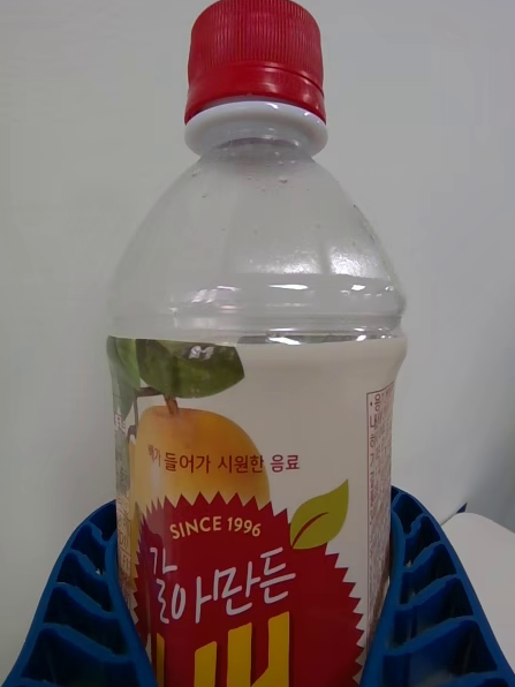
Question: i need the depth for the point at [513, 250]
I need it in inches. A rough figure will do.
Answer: 20 inches

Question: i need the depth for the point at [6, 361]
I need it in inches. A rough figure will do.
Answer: 8 inches

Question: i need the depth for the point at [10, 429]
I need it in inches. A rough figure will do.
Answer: 8 inches

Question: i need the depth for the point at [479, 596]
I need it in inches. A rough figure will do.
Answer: 21 inches

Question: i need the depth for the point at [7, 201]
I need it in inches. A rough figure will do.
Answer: 7 inches

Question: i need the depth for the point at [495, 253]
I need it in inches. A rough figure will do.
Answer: 19 inches

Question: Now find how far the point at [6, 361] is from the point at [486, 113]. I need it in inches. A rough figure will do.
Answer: 16 inches

